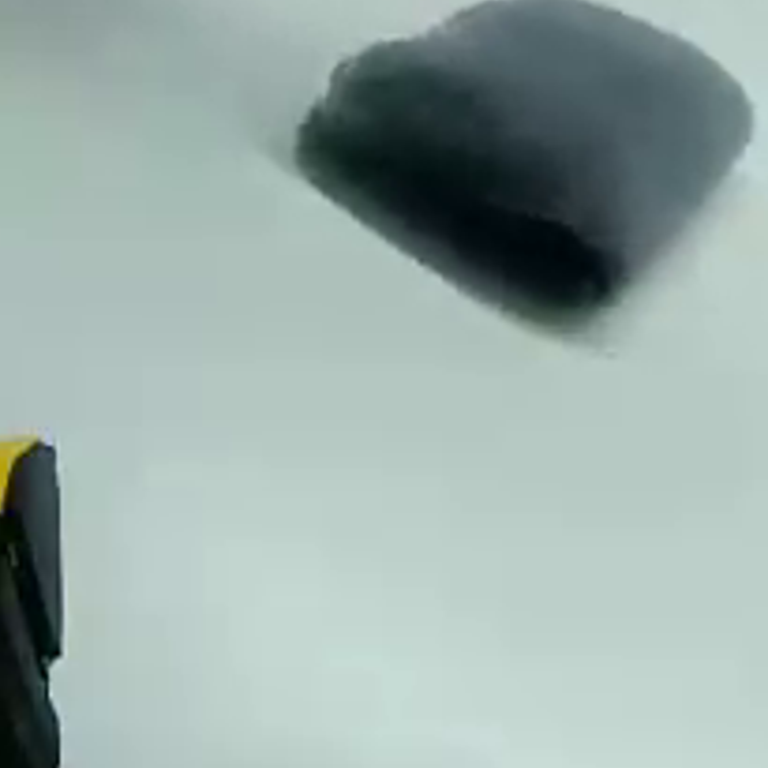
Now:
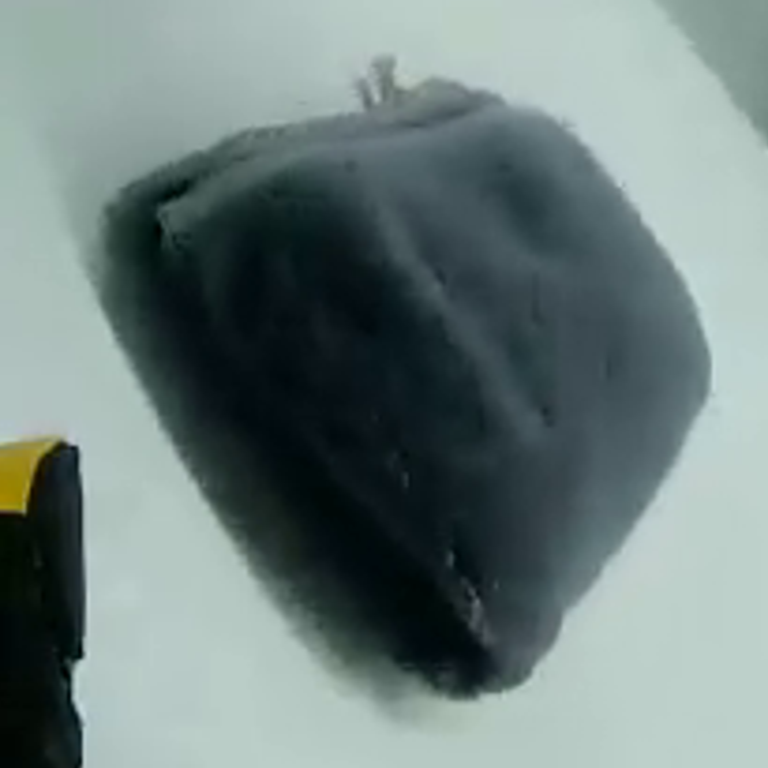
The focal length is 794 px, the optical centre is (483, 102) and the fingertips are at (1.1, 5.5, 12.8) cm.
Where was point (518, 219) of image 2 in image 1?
[544, 40]
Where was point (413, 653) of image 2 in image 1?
[566, 288]
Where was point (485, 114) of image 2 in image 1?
[505, 4]
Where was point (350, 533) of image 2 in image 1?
[505, 243]
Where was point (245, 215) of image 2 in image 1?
[362, 83]
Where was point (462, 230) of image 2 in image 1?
[503, 52]
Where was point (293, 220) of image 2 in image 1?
[392, 75]
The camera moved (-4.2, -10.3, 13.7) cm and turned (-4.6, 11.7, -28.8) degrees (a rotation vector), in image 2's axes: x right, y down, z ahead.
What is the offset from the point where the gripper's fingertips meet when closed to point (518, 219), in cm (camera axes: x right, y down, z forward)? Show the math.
Same point in image 1: (544, 40)
Lens distortion: small
Corrected for the turn = (544, 40) rotated by (4.6, -11.7, 28.8) degrees = (426, -25)
Shift in y = -25 - 219 = -244 px
Pixels from centre = -25 - 102 = -127 px
Depth = (focal length × move down - pixels from centre × move ahead) / shift = (794 × (-10.3) - (-127) × 13.7) / (-244) = (-8178.2 - (-1739.9)) / (-244) = -6438.3 / (-244) = 26.4 cm
Right of the camera = (x - centre x) × depth / focal length = (518 - 483) × 26.4 / 794 = 1.2 cm
Down from the camera = (y - centre y) × depth / focal length = (219 - 102) × 26.4 / 794 = 3.9 cm
From the fingertips = (right, down, depth) - fingertips = (1.2, 3.9, 26.4) - (1.1, 5.5, 12.8) = (0.1, -1.6, 13.6) cm
Between the fingers? no
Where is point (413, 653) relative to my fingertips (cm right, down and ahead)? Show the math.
Same point in image 1: (566, 288)
Lens distortion: too large to triangulate
Depth by eye ≈ 16.4 cm
Right of the camera ≈ -1.8 cm
Down from the camera ≈ 13.9 cm
From the fingertips = (right, down, depth) - fingertips = (-1.8, 13.9, 16.4) - (1.1, 5.5, 12.8) = (-2.9, 8.4, 3.6) cm
Between the fingers? no
